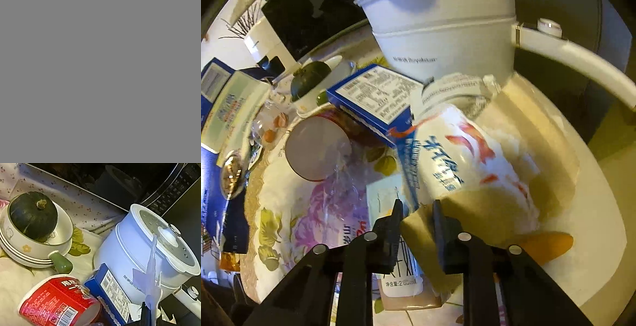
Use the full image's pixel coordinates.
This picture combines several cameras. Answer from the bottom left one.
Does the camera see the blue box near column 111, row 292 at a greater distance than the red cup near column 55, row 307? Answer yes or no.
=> yes
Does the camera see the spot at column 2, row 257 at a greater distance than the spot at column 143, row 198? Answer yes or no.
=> no
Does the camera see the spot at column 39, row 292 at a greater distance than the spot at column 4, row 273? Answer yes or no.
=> no
